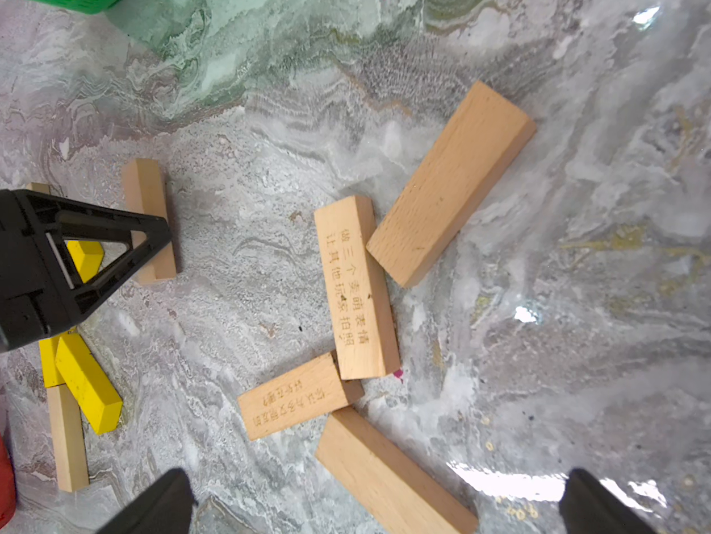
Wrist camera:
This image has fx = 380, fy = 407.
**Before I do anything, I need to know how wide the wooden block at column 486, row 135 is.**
27 mm

